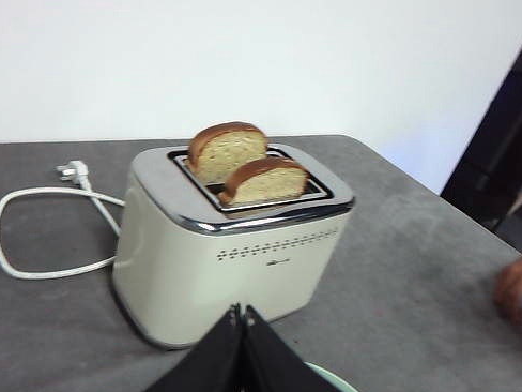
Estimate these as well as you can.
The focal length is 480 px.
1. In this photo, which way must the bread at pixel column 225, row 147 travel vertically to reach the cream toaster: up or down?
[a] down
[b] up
[a] down
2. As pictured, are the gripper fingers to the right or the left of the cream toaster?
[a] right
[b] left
[a] right
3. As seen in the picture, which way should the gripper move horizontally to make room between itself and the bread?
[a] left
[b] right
[b] right
